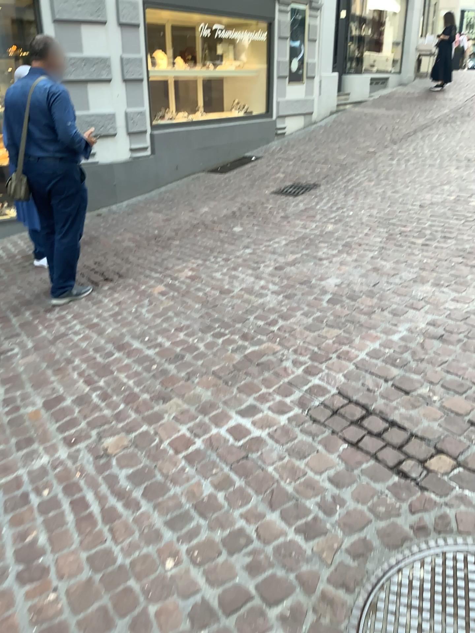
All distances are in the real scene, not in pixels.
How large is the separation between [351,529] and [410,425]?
1.92ft

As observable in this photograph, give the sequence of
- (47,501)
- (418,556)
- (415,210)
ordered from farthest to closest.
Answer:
(415,210), (47,501), (418,556)

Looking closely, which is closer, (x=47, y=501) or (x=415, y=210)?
(x=47, y=501)

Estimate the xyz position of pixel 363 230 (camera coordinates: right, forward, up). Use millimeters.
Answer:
(1085, 4496, 680)

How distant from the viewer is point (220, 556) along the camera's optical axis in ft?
5.43

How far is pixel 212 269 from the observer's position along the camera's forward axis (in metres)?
4.05

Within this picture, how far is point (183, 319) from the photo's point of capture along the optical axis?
10.9ft

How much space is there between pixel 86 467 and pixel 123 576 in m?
0.58

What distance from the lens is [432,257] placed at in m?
3.74

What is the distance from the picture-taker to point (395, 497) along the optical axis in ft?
5.91

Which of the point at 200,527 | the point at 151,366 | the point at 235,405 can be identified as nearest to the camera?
the point at 200,527

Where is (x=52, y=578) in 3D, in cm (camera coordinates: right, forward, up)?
(-58, 165, -85)

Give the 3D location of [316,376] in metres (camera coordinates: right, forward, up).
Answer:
(0.39, 2.54, -0.32)

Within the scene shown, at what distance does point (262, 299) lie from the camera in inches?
134

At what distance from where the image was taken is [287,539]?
5.54ft

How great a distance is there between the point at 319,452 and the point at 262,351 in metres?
0.85

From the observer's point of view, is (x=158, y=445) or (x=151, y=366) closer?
(x=158, y=445)

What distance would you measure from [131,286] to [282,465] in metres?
2.31

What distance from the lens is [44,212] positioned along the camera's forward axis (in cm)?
358

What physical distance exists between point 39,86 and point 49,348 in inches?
63.3

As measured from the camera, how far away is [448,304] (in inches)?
119

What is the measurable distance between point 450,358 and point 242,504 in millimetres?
1274

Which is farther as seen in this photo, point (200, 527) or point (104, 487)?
point (104, 487)
